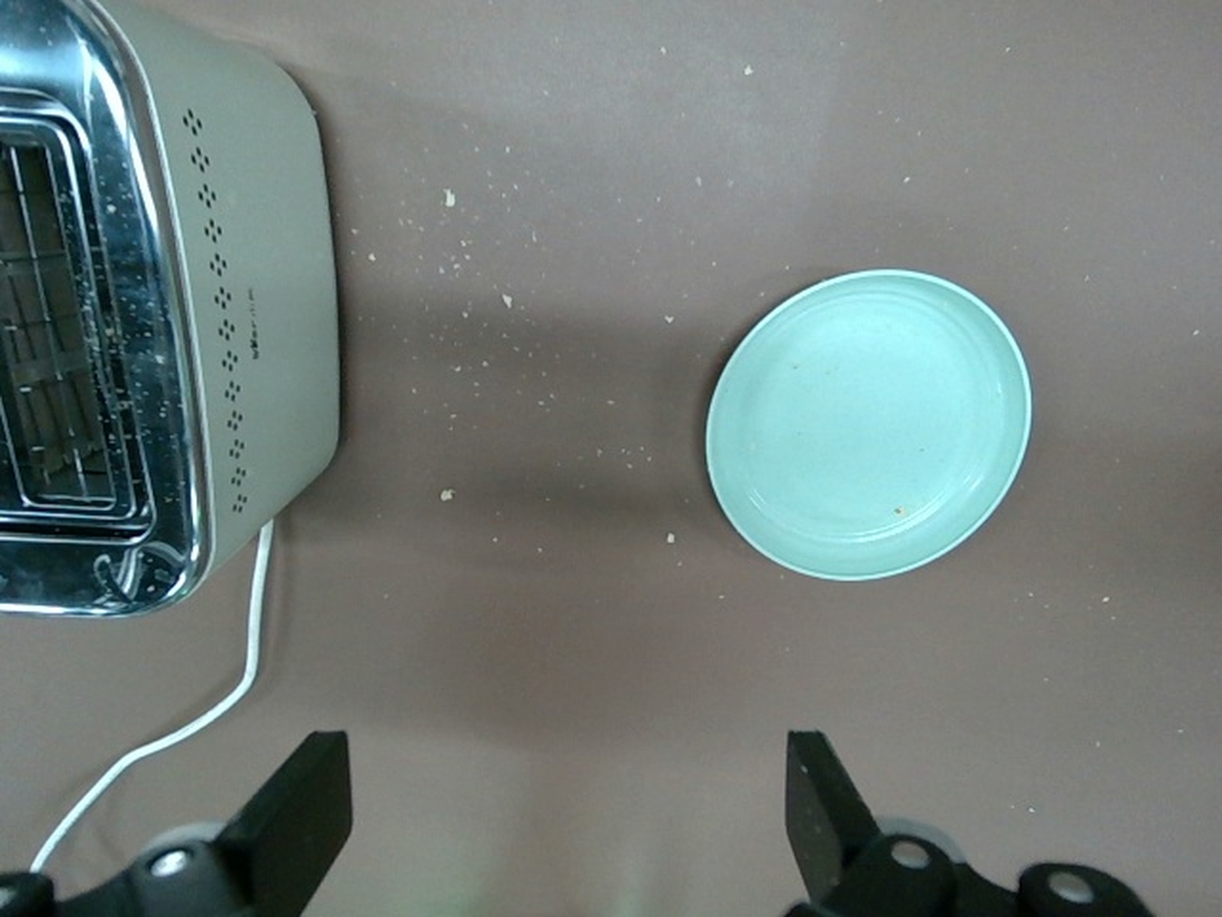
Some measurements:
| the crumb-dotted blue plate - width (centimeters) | 20.2 |
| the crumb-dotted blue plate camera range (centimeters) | 46.7 |
